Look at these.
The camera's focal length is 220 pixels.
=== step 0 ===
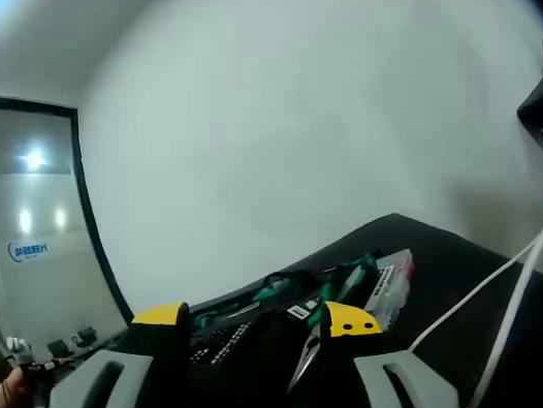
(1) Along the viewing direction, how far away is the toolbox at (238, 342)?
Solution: 0.177m
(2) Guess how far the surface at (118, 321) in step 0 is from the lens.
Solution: 0.818m
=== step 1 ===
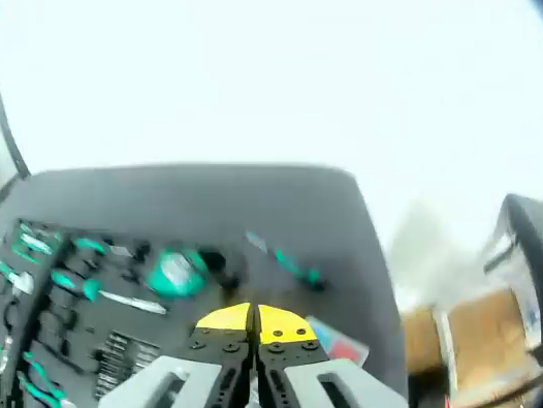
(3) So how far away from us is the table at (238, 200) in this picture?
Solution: 0.353m
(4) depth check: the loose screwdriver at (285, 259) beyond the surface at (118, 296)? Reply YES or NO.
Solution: YES
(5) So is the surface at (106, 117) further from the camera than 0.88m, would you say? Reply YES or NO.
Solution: NO
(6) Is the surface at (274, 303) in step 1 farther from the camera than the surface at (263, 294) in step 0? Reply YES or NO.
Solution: NO
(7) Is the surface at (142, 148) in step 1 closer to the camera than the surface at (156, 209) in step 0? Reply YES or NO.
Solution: YES
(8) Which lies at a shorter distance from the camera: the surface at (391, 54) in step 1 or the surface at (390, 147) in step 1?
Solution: the surface at (391, 54) in step 1
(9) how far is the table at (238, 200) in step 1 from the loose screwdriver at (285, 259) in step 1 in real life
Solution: 0.133m
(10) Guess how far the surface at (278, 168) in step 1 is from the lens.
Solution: 0.428m
